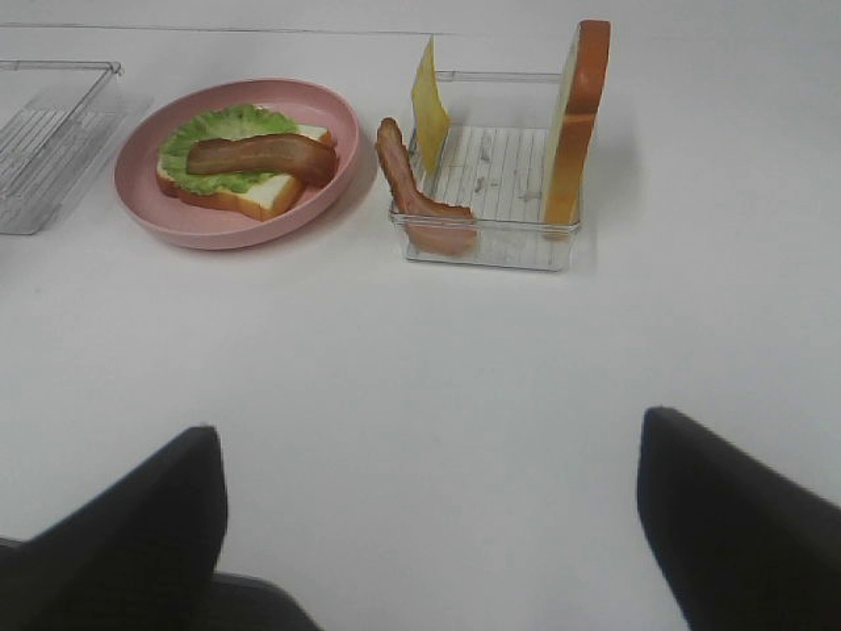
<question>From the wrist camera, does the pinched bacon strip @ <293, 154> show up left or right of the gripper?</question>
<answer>Going by the photo, left.</answer>
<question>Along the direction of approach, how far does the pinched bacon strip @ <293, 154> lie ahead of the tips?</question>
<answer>43.9 cm or so.</answer>
